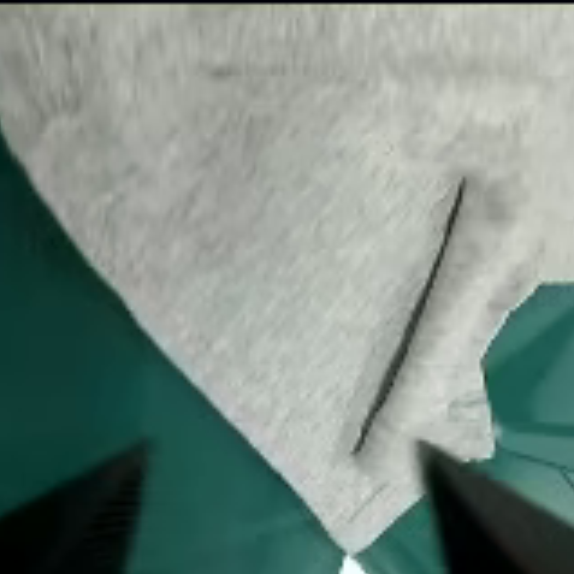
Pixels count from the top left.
Figure out the depth difference between the spot at pixel (499,384) and the closer spot at pixel (149,348)
Roughly is fine. Write numbers in words.
Three inches
Relative to the spot at pixel (12,312), how far back does the spot at pixel (528,113) sit? Roughly is fine. Write numbers in words.
Two inches
distance the spot at pixel (305,207) and the spot at pixel (370,420)
Roughly is fine. Write numbers in words.
Four inches
